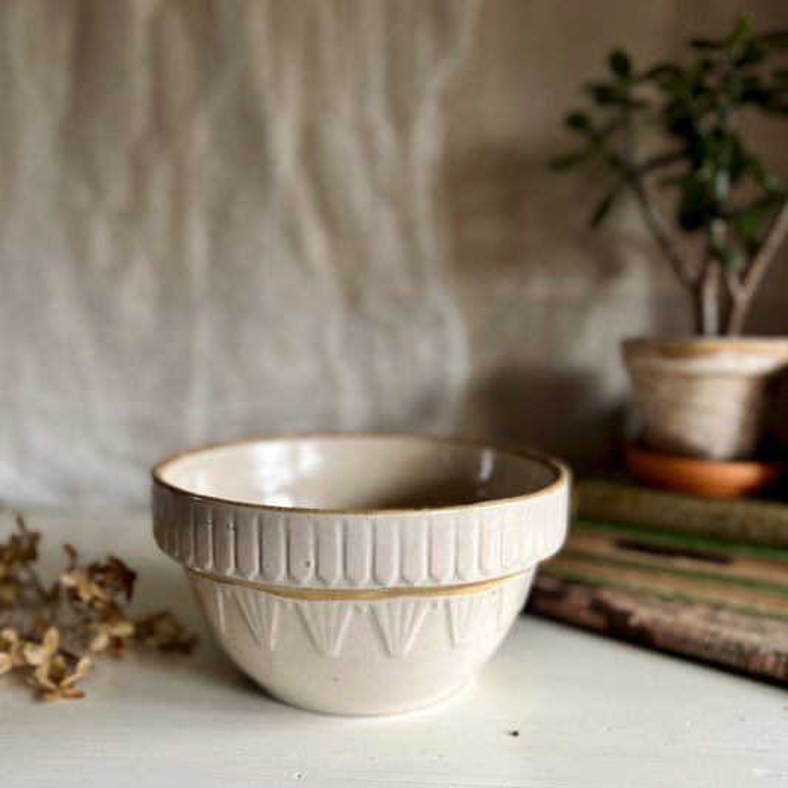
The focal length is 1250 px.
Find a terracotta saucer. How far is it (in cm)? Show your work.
Location: (702, 473)
Edge pixels: (627, 464), (775, 481)
Size in the image = sqrt((775 - 627)^2 + (481 - 464)^2) = 149 px
Real size: about 9.8 cm
Distance = focal length * real size / size in the image = 1250 * 9.8 / 149 = 82.2 cm
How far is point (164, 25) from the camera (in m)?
0.94
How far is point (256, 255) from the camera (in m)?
0.96
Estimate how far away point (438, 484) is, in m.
0.76
